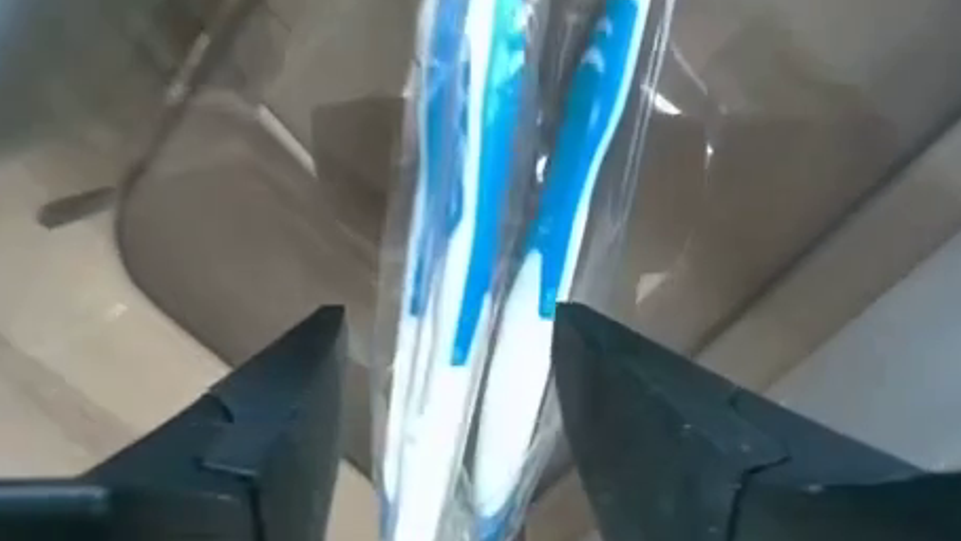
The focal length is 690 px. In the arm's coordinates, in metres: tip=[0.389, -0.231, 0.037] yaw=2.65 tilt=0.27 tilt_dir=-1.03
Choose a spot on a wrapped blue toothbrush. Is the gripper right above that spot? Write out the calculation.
Wrapped blue toothbrush: at (514, 250)
Going straight down, the gripper lands at: (471, 324)
Gap right in the picture: about 0.006 m
Gap up in the picture: about 0.010 m
Picture right, in the arm's axes = (cos(yaw), sin(yaw)) = (cos(2.65), sin(2.65)) = (-0.882, 0.472)
Picture up, in the arm's axes = (-sin(yaw), cos(yaw)) = (-0.472, -0.882)
Move = gap right * picture right + gap up * picture up = 0.006 * (-0.882, 0.472) + 0.010 * (-0.472, -0.882) = (-0.010, -0.006) m
Goal = tip + move = (0.389, -0.231) + (-0.010, -0.006) = (0.379, -0.237) m
Length of the move = sqrt((-0.010)^2 + (-0.006)^2) = 0.012 m
Lined up (within 0.02 m)? 0.012 < 0.02, so yes
